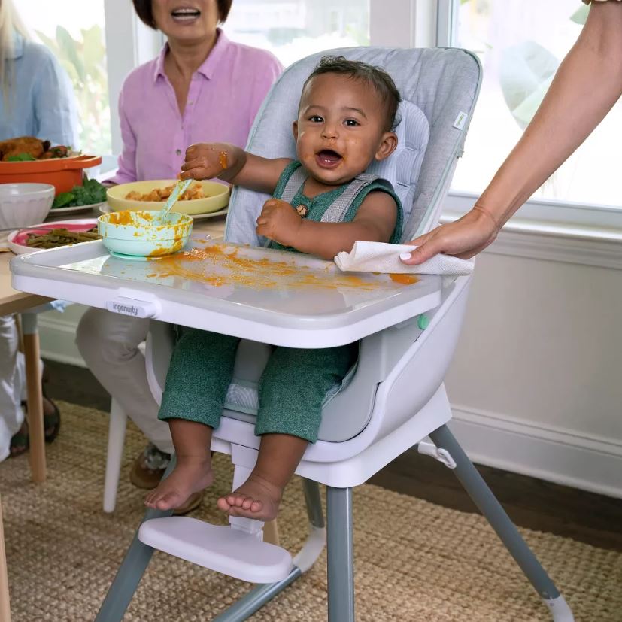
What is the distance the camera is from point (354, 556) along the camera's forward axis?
1822 mm

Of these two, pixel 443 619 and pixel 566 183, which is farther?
pixel 566 183

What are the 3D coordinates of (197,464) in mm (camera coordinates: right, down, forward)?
(-167, 225, 1241)

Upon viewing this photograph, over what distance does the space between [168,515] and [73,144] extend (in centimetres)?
153

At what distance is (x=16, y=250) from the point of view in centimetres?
132

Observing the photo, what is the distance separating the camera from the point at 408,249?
1046 mm

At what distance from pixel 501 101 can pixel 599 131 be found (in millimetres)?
270

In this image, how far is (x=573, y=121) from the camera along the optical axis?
1.13 meters

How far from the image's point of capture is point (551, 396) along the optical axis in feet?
7.00

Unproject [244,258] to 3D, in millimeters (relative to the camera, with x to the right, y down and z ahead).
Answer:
(-95, -75, 1203)

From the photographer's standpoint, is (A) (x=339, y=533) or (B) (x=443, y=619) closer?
(A) (x=339, y=533)

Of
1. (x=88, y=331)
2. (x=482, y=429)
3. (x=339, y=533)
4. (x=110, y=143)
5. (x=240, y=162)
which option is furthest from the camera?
(x=110, y=143)

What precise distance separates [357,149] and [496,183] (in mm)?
316

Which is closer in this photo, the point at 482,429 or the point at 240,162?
the point at 240,162

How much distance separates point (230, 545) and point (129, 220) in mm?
474

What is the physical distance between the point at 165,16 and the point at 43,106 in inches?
24.8

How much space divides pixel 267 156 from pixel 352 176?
18 cm

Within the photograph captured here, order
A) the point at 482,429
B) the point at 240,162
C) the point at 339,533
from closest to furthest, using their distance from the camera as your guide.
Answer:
the point at 339,533, the point at 240,162, the point at 482,429

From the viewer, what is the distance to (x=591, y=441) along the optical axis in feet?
6.87

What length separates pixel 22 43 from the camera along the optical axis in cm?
250

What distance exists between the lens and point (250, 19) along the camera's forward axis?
258 centimetres

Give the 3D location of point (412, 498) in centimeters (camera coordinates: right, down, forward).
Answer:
(25, 46, 206)

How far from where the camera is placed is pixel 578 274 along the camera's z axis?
2.04 metres
